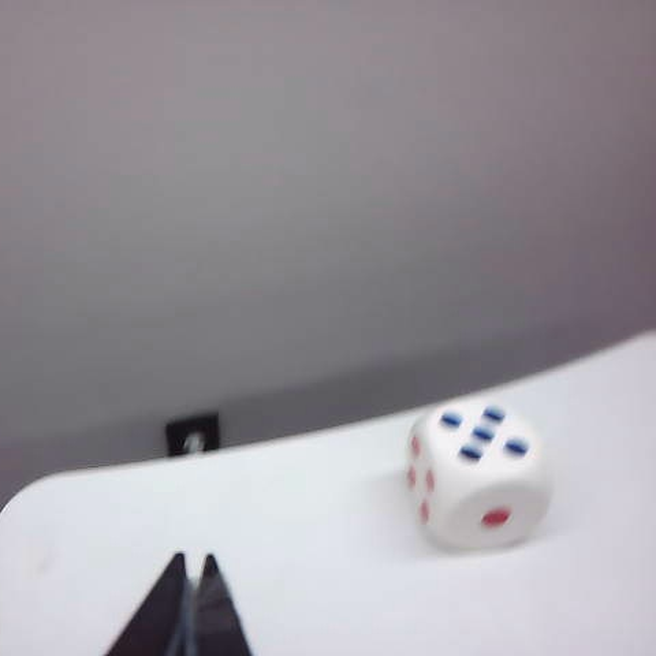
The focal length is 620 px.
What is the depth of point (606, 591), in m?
0.445
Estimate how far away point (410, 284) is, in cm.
97.6
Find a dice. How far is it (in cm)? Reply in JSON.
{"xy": [479, 474], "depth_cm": 43.2}
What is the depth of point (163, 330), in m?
0.912
